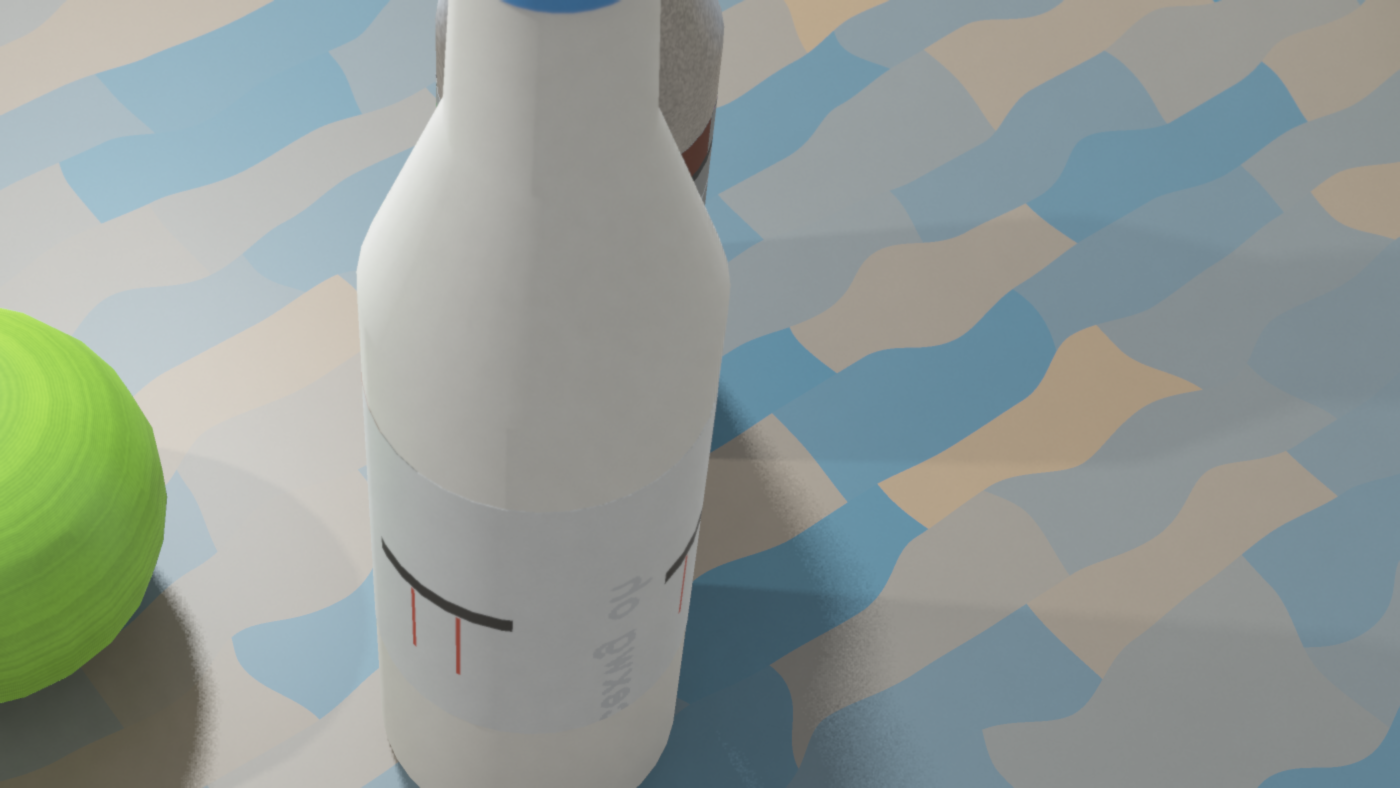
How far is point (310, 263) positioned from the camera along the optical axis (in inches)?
22.94

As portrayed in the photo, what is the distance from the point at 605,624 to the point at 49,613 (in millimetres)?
107

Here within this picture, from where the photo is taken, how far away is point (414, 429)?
1.328 ft

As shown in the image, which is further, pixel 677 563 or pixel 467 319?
pixel 677 563

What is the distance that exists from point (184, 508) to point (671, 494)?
0.515ft

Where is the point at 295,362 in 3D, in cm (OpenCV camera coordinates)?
(-9.0, -0.7, 56.6)

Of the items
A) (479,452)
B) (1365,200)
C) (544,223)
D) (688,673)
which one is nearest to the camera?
(544,223)

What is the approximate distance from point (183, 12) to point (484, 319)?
273 millimetres

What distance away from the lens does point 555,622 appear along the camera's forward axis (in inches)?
17.31

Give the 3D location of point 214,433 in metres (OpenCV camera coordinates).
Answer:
(-0.105, 0.009, 0.554)

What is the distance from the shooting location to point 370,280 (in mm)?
400

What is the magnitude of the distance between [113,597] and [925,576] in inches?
6.74

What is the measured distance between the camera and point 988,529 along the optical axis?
554 mm

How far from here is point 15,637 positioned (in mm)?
470

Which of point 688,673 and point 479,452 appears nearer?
point 479,452

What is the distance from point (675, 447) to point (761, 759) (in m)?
0.123

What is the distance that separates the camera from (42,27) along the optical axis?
2.031 feet

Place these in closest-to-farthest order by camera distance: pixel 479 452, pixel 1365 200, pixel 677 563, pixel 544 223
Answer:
pixel 544 223 < pixel 479 452 < pixel 677 563 < pixel 1365 200

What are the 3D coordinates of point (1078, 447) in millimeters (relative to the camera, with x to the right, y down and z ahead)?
(84, 12, 568)

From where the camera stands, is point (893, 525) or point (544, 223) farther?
point (893, 525)

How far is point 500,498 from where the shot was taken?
0.409 meters

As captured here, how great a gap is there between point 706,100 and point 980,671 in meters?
0.136

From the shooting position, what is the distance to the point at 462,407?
39.2 cm
